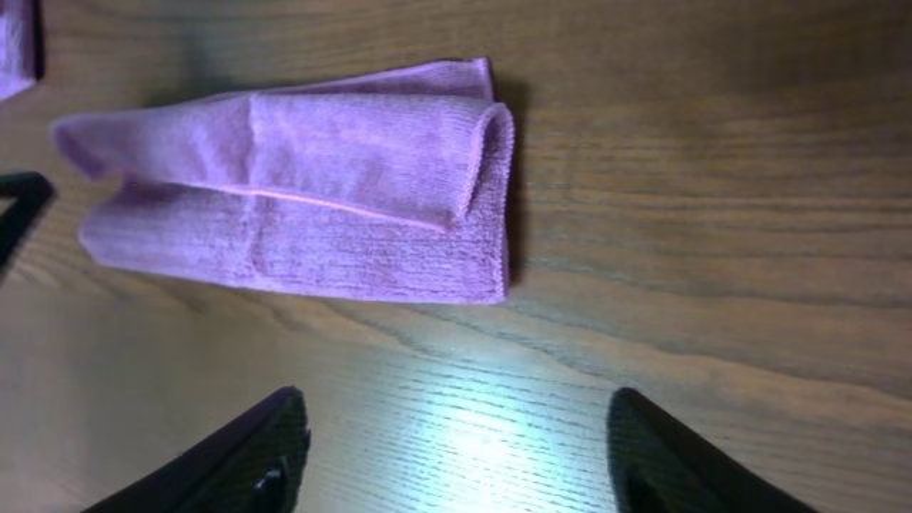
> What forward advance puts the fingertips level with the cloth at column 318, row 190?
~17.8 cm.
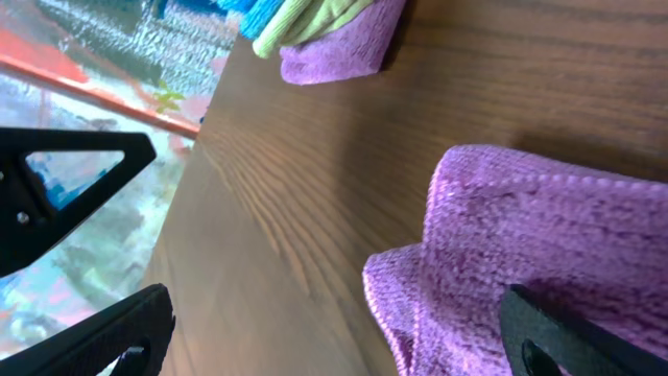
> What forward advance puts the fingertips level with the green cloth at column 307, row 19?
~24.4 cm.
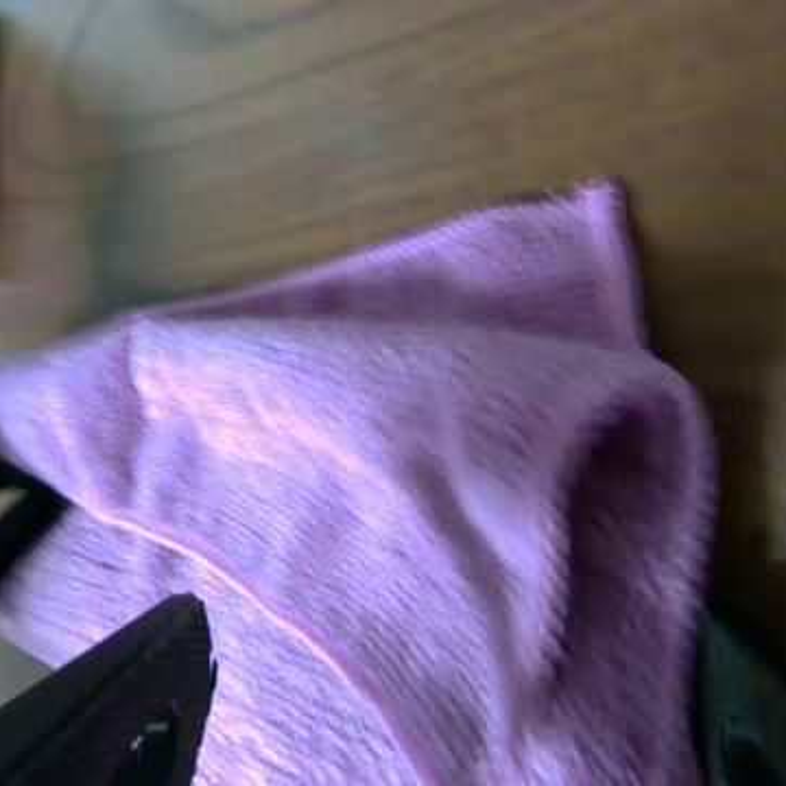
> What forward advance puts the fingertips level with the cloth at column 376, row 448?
~3.1 cm.
